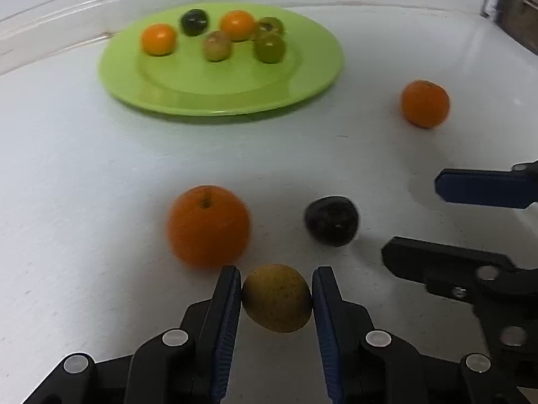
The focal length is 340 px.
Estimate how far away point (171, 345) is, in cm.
7.4
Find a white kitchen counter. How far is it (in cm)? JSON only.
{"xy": [51, 235], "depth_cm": 16.1}
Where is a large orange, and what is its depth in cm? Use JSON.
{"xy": [207, 226], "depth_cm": 14.0}
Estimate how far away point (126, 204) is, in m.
0.180
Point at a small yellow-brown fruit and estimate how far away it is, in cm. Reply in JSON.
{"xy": [276, 297], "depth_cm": 11.3}
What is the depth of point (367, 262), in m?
0.170
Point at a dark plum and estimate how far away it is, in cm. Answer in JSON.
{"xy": [331, 220], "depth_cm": 15.9}
